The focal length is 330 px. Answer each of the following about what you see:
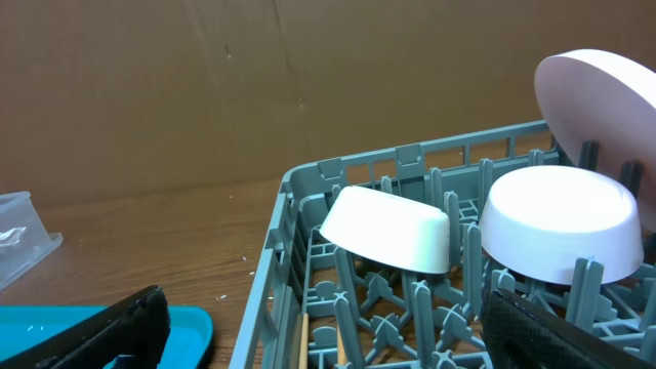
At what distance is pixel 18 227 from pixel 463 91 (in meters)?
0.753

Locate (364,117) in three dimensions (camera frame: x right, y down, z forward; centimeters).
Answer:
(6.9, -11.5, 58.6)

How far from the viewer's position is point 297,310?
0.961 feet

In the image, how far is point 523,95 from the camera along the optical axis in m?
0.537

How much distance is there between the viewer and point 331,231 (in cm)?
27.3

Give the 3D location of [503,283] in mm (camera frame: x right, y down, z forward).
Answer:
(111, 62, 205)

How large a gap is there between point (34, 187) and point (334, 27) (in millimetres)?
765

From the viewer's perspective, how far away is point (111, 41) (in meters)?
0.584

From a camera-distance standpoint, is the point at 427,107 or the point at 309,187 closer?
the point at 309,187

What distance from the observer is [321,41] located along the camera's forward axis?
1.773 ft

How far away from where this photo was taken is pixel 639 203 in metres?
0.294

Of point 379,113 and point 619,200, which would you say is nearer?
point 619,200

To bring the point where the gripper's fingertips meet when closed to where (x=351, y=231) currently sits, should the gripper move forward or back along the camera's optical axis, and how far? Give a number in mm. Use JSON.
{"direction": "forward", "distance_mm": 169}

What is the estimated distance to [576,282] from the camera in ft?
0.686

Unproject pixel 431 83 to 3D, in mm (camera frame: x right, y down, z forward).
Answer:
(175, -164, 547)

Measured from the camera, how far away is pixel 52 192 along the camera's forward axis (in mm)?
755

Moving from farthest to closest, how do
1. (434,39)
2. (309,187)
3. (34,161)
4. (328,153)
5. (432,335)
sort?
1. (34,161)
2. (328,153)
3. (434,39)
4. (309,187)
5. (432,335)

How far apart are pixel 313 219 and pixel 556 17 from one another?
464 millimetres

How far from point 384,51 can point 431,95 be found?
0.106 metres

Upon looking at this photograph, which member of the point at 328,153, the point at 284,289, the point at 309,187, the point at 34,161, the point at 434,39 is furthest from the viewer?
the point at 34,161

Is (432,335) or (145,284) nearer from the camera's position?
(432,335)

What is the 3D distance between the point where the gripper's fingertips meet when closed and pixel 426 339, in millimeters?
167

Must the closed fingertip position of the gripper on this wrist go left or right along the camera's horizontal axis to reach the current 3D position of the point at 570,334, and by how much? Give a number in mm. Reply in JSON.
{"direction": "right", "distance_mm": 49}

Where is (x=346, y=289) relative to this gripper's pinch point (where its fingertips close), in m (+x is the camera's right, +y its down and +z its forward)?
(0.018, 0.054, 0.181)

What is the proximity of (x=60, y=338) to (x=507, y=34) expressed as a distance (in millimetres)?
606

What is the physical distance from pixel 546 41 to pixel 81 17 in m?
0.767

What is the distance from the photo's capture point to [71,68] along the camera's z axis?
61.6 cm
